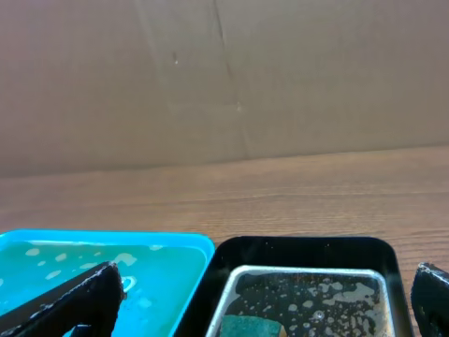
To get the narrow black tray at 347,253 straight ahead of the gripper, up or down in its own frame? It's down.
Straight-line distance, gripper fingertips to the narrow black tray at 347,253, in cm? About 25.1cm from the narrow black tray at 347,253.
